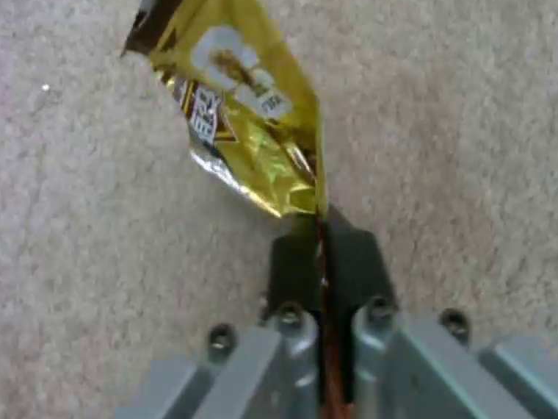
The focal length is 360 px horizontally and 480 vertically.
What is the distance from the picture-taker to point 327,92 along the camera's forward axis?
0.15 meters

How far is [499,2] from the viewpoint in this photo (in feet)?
0.50

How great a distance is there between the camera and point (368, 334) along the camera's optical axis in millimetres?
87

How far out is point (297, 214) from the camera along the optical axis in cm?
13.1

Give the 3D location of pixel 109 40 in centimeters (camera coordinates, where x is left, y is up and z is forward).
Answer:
(7.6, 5.6, 16.0)

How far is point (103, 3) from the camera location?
0.17 metres

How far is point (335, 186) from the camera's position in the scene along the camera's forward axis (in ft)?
0.46

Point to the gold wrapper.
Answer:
(233, 109)

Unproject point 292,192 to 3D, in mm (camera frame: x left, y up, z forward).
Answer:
(-5, 5, 133)

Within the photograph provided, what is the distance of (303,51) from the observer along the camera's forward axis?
155 mm

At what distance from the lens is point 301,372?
0.293 ft
